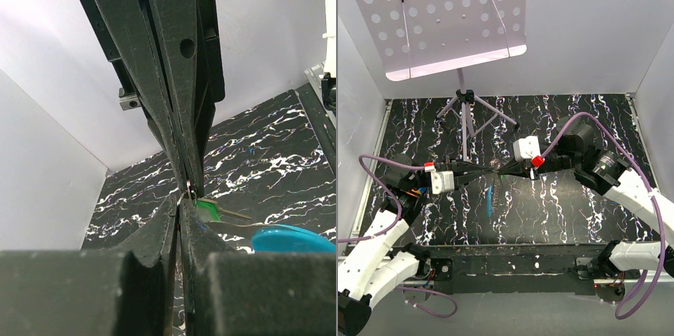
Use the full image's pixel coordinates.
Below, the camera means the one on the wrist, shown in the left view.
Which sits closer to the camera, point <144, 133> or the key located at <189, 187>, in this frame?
the key located at <189, 187>
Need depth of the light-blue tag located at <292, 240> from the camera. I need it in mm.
139 mm
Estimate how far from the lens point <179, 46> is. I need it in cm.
14.1 cm
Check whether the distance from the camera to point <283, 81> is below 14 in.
no
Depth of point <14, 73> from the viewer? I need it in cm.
82.1 cm
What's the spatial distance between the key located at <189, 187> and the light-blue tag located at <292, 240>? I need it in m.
0.061 m
